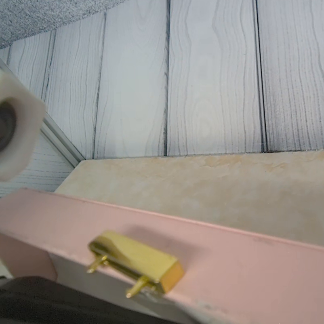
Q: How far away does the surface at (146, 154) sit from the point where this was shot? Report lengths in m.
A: 0.592
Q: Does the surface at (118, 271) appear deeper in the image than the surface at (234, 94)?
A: no
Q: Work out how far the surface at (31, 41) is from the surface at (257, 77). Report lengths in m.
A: 0.423
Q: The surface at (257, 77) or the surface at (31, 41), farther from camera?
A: surface at (31, 41)
